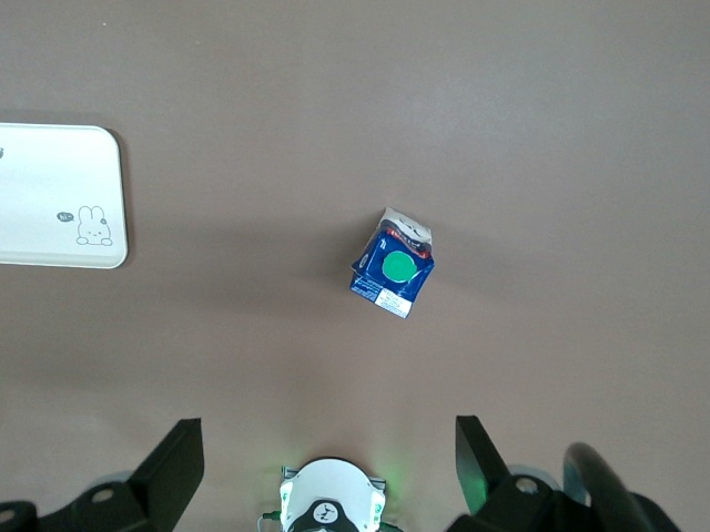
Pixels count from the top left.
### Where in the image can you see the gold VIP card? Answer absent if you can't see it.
absent

### What is the distance between the camera and the milk? A rough figure will do. Answer in a sentence. Answer absent if you can't see it.
The milk sits 46 cm from the camera.

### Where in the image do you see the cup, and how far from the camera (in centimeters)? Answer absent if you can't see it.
absent

